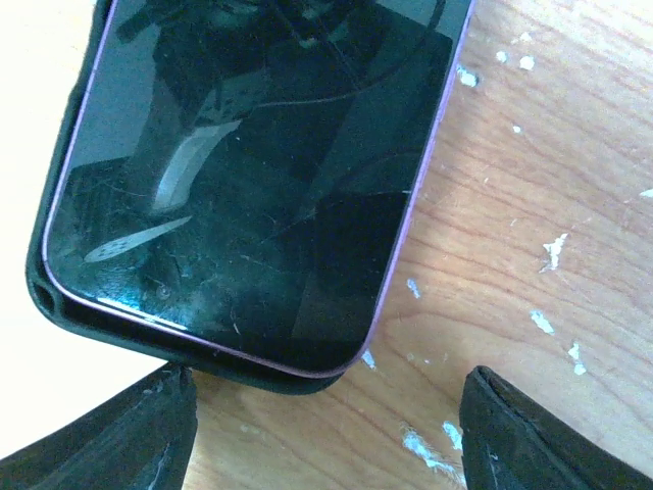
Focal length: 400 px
Suppose the right side of the image were blacked out. Would the part of the black phone case at x=83, y=321 be hidden? Answer in JSON. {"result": "no"}
I want a half-size crop that includes the white fleck at x=538, y=316. Which half do I discard, right or left? Answer in JSON. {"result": "left"}
